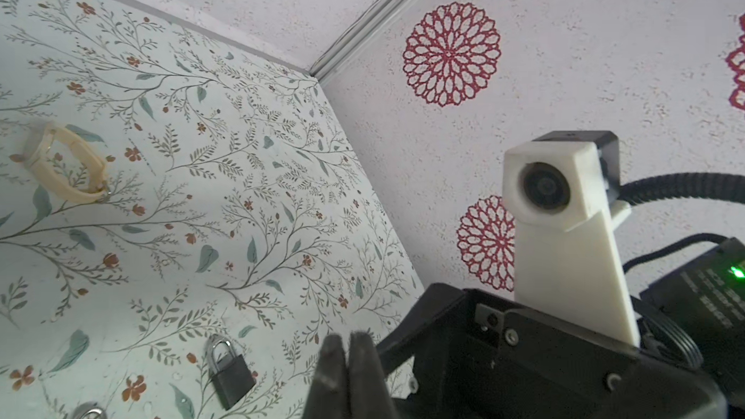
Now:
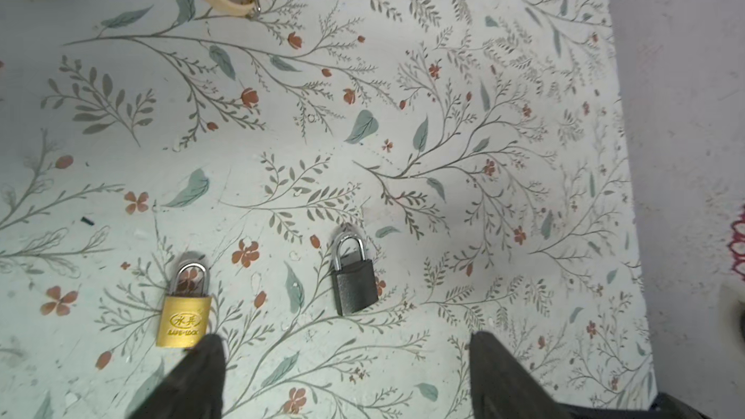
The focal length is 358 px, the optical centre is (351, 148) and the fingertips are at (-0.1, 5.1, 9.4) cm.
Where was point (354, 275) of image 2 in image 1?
[230, 371]
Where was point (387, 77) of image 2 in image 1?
[215, 218]
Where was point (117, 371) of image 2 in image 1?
out of view
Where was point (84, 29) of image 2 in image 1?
out of view
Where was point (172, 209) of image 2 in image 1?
[58, 372]
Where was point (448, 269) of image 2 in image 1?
[301, 344]
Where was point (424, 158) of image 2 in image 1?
[259, 267]
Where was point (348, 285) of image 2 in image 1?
[228, 381]
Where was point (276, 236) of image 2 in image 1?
[158, 364]
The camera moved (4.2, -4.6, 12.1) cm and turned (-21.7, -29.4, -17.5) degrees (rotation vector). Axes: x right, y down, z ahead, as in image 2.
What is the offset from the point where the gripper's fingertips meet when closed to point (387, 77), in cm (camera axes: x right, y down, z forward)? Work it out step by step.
Same point in image 1: (215, 218)
Lens distortion: small, but non-square pixels can throw off triangulation
Depth by eye ≈ 30.0 cm
Right of the camera ≈ 3.0 cm
Down from the camera ≈ -5.6 cm
Offset = (right, down, depth) − fingertips = (3.0, -5.6, 30.0) − (-0.1, 5.1, 9.4) = (3.1, -10.7, 20.6) cm
If I closed now, would that point be between the fingertips? no
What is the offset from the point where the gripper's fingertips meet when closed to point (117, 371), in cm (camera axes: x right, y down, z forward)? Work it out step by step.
Same point in image 1: out of view, so can't triangulate
Depth by eye ≈ 18.7 cm
Right of the camera ≈ -12.2 cm
Down from the camera ≈ 10.9 cm
Offset = (right, down, depth) − fingertips = (-12.2, 10.9, 18.7) − (-0.1, 5.1, 9.4) = (-12.1, 5.8, 9.3) cm
If I closed now, would that point be between the fingertips? no
